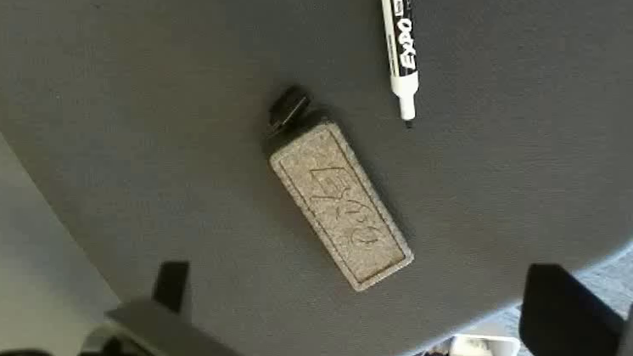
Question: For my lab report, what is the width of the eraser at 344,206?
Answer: ~4.9 cm.

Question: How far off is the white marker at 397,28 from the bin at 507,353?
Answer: ~99.2 cm.

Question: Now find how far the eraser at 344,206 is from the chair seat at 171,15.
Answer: ~16.3 cm.

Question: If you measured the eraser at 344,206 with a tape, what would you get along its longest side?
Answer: ~14.7 cm.

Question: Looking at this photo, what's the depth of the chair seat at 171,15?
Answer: ~37.6 cm.

